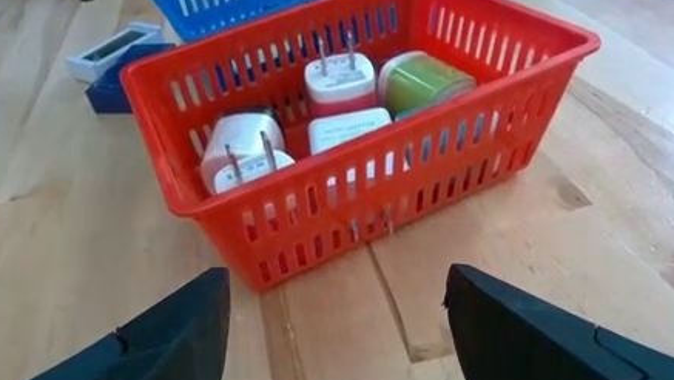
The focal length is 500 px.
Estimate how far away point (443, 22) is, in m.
0.23
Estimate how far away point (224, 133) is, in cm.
20.9
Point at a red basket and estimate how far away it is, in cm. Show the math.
Pixel: (292, 220)
Endpoints: (162, 189), (590, 32)
Apparent span = sqrt((590 - 162)**2 + (189 - 32)**2) = 456 px
Actual span ~ 15.2 cm
Depth = focal length * actual span / apparent span = 500 * 15.2 / 456 = 16.7 cm
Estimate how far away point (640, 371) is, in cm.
6.1
